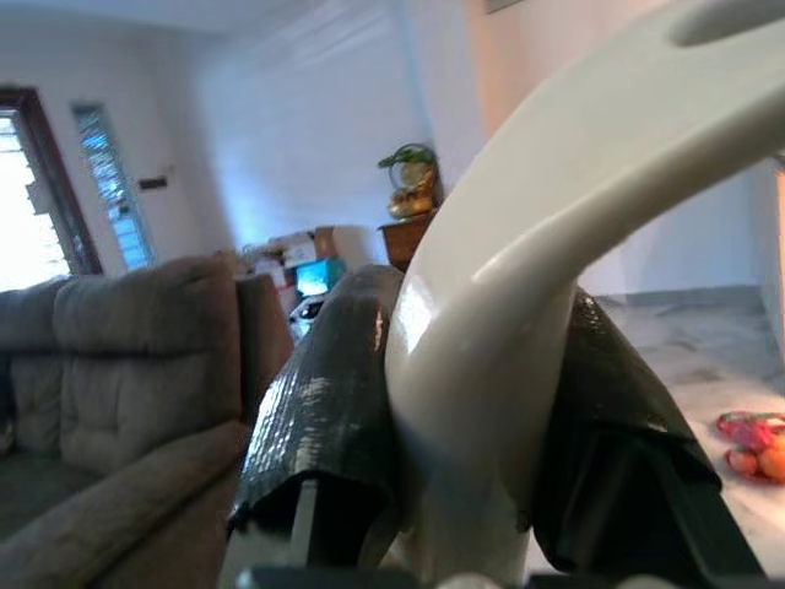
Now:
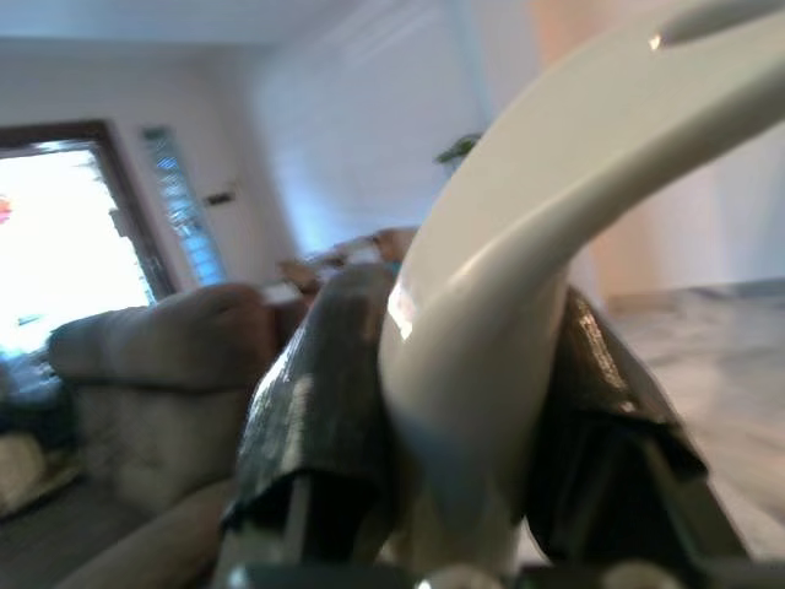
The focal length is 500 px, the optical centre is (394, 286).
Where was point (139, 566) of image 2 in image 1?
[106, 509]
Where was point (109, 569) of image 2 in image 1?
[75, 513]
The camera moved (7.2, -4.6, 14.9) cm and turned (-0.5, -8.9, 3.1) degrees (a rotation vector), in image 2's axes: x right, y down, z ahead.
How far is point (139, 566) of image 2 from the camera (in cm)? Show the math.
In image 1: (106, 509)
Lens distortion: small
Without the rotation = (106, 509) rotated by (0.5, 8.9, -3.1) degrees = (214, 501)
Parallax in x = 214 − 139 = 75 px
Pixels from centre = 214 − 394 = -180 px
Depth = (focal length × move right − pixels from centre × move ahead) / parallax = (500 × 7.2 − (-180) × 14.9) / 75 = (3600 − (-2682)) / 75 = 6282 / 75 = 83.8 cm
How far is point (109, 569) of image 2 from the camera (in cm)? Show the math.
In image 1: (75, 513)
Lens distortion: small
Without the rotation = (75, 513) rotated by (0.5, 8.9, -3.1) degrees = (187, 504)
Parallax in x = 187 − 109 = 78 px
Pixels from centre = 187 − 394 = -207 px
Depth = (focal length × move right − pixels from centre × move ahead) / parallax = (500 × 7.2 − (-207) × 14.9) / 78 = (3600 − (-3084.3)) / 78 = 6684.3 / 78 = 85.7 cm
